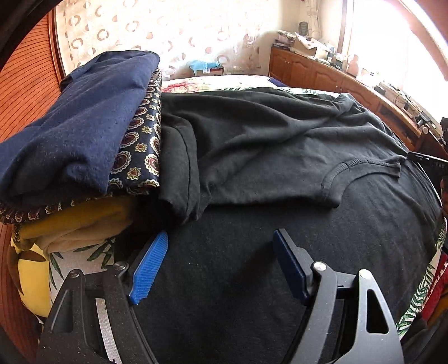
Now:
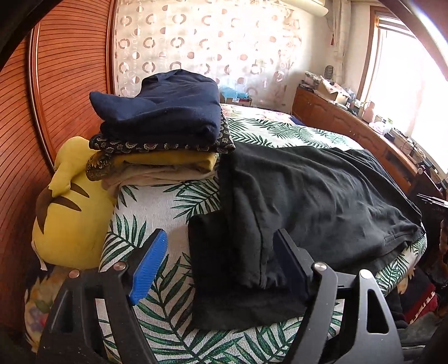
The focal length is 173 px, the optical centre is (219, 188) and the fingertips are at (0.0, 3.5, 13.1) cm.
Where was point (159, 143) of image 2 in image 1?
[41, 207]
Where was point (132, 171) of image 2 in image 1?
[46, 237]
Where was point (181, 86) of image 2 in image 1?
[96, 77]
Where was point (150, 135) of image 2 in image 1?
[30, 198]
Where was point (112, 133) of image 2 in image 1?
[3, 200]
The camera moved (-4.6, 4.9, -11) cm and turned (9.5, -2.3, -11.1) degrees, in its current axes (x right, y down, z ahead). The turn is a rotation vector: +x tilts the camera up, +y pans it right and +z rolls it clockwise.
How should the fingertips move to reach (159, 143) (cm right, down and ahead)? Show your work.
Match in image 1: (41, 207)
Lens distortion: too large to triangulate
Estimated depth ≈ 17.5 cm
Right of the camera ≈ -6.5 cm
Down from the camera ≈ -4.9 cm
From the fingertips = (right, down, depth) − fingertips = (-6.5, -4.9, 17.5) − (0.0, 3.5, 13.1) = (-6.5, -8.4, 4.4) cm
If I closed now, would that point be between the fingertips? no
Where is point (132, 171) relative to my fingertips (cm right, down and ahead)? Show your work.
Match in image 1: (46, 237)
Lens distortion: too large to triangulate
Estimated depth ≈ 19.8 cm
Right of the camera ≈ -11.1 cm
Down from the camera ≈ -2.1 cm
From the fingertips = (right, down, depth) − fingertips = (-11.1, -2.1, 19.8) − (0.0, 3.5, 13.1) = (-11.1, -5.6, 6.7) cm
If I closed now, would that point be between the fingertips? no
